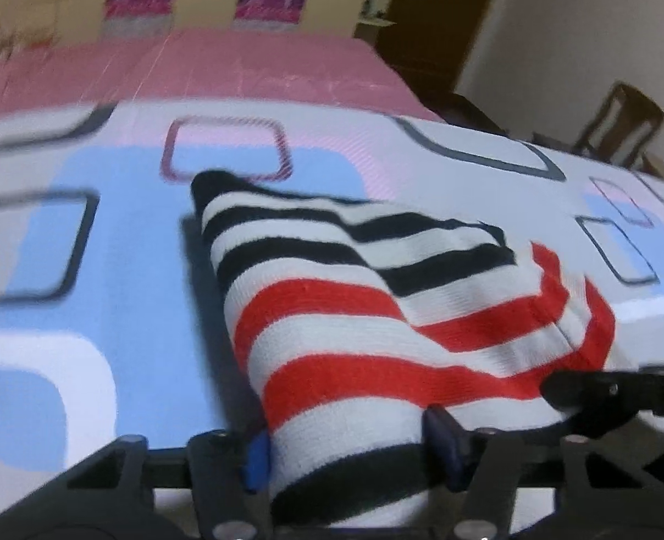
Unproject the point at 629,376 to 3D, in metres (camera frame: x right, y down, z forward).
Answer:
(0.141, 0.047, 0.153)

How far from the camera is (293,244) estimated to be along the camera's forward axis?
0.532ft

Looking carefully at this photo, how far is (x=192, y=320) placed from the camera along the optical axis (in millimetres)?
200

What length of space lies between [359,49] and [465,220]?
1614 mm

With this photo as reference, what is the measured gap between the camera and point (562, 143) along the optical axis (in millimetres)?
2096

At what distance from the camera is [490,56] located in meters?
2.854

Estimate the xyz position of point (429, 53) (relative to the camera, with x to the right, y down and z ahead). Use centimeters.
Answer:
(72.6, -173.1, 286.0)

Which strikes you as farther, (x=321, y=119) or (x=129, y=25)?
(x=129, y=25)

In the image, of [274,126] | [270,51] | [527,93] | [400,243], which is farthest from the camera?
[527,93]

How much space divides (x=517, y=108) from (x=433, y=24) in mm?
909

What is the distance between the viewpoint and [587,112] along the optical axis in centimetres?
206.7

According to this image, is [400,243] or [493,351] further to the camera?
[400,243]

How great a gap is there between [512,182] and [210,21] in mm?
2192

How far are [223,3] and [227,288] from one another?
2.362 m

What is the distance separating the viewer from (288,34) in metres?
1.635

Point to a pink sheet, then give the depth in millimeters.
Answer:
[212,70], 1115 millimeters

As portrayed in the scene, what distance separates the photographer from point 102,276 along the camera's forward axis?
206 millimetres

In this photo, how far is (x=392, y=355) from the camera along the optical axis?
13.2 cm
